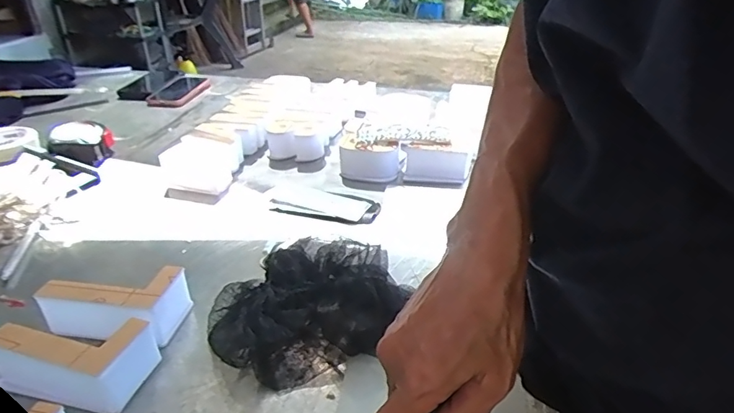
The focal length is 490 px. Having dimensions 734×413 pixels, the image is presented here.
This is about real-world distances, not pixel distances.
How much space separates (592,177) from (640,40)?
0.245ft

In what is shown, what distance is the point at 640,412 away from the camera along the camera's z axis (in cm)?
27.2

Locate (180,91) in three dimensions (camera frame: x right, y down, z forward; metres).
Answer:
(-0.389, -0.239, 1.015)

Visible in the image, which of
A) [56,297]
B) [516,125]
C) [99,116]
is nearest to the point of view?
[516,125]

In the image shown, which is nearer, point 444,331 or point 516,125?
point 444,331

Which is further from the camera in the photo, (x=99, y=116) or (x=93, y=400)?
(x=99, y=116)

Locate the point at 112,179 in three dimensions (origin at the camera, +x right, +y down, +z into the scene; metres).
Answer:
(-0.356, -0.038, 0.683)

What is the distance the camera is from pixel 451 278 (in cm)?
28.7

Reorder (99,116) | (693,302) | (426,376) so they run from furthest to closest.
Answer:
1. (99,116)
2. (426,376)
3. (693,302)

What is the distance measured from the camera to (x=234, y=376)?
39.8cm

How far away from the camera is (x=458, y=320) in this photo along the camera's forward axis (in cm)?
27.2

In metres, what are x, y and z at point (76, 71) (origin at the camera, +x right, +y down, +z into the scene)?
(-0.619, -0.287, 1.040)

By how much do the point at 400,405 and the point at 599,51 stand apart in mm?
217

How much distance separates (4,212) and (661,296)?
2.150ft

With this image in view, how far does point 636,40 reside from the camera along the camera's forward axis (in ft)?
0.697

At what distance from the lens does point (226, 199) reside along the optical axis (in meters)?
0.646

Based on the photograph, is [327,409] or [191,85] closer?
[327,409]

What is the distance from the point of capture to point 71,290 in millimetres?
420

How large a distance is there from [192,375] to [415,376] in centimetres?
21.8

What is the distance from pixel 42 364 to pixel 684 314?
1.348 ft

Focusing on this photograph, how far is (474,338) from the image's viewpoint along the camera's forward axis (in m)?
0.268

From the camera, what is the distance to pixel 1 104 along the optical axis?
0.856 meters

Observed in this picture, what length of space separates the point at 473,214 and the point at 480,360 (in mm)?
90
